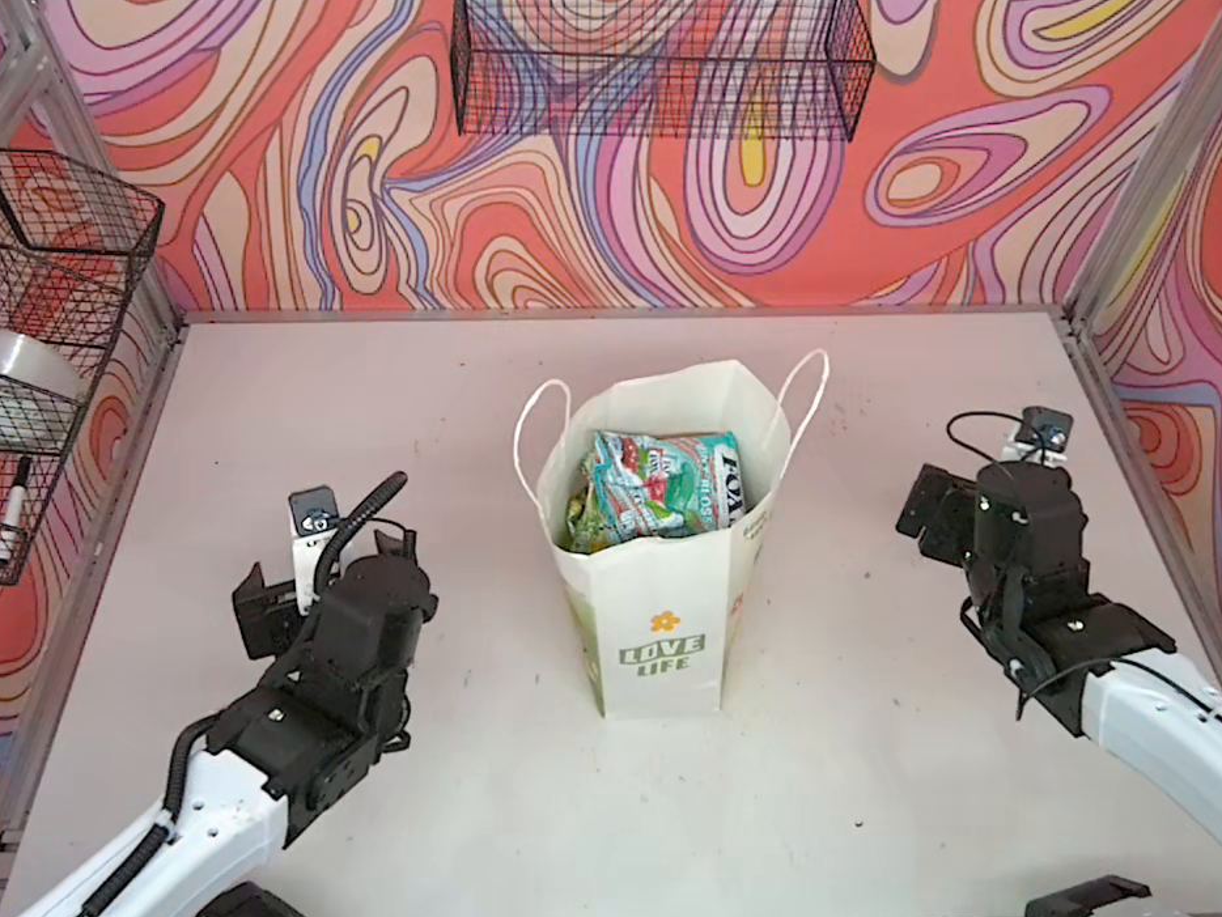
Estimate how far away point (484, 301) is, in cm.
126.9
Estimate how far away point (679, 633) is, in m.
0.790
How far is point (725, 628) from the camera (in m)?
0.796
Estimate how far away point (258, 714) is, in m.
0.591
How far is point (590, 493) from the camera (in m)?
0.831
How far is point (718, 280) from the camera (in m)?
1.255
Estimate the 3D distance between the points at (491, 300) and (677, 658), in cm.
61.2
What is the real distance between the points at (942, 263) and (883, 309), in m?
0.093
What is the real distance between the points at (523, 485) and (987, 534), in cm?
32.9
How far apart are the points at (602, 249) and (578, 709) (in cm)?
57.6
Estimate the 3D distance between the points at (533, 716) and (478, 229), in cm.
58.3
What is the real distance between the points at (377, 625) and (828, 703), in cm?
49.5
